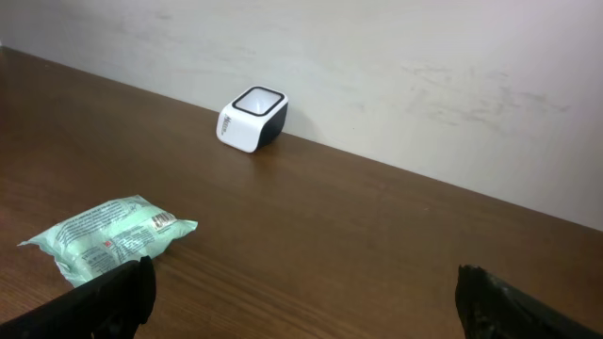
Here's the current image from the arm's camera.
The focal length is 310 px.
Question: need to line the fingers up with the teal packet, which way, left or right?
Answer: left

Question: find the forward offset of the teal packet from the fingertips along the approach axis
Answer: approx. 15.4 cm

